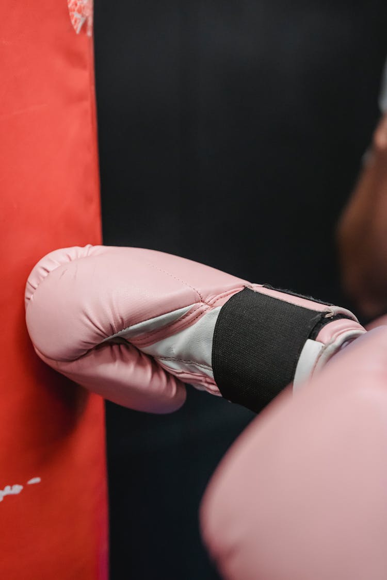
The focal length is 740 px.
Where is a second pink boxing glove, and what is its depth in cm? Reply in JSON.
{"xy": [174, 327], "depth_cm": 61.2}
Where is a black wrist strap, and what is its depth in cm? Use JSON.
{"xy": [259, 346], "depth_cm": 57.2}
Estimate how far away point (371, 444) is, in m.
0.43
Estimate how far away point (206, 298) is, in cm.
61.1
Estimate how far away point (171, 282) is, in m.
0.61
